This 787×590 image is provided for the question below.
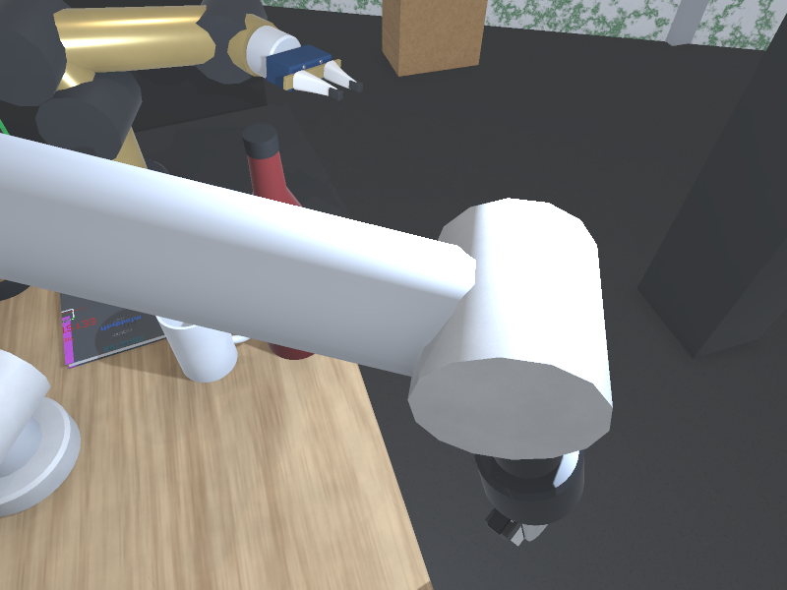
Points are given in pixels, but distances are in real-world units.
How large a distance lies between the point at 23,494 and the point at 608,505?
1.324 metres

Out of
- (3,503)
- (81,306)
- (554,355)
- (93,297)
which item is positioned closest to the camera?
(554,355)

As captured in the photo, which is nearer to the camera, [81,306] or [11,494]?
[11,494]

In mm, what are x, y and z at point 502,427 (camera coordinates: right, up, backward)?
(53, -65, -276)

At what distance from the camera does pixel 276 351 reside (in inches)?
27.25

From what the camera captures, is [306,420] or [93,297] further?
[306,420]

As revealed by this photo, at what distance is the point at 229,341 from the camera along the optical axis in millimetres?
661

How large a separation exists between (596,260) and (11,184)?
29.0 centimetres

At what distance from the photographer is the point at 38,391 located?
0.552 m

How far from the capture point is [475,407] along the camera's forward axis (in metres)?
0.266

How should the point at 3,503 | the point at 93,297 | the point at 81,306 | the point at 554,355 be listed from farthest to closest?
the point at 81,306, the point at 3,503, the point at 93,297, the point at 554,355

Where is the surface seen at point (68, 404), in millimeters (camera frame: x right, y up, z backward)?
(-377, -127, -650)

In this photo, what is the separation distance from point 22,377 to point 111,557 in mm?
194

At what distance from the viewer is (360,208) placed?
7.077 feet

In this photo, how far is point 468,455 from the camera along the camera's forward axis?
152.1 centimetres

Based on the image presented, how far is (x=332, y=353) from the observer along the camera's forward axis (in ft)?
0.922

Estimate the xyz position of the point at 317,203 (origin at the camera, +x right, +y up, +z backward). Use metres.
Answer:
(-0.120, 0.145, -0.886)

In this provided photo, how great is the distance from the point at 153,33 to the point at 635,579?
147.7 centimetres

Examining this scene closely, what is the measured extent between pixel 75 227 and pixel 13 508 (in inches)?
17.85

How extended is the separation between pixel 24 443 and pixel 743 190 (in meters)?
1.581

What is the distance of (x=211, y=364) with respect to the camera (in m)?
0.649

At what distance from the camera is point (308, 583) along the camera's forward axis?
0.534 m
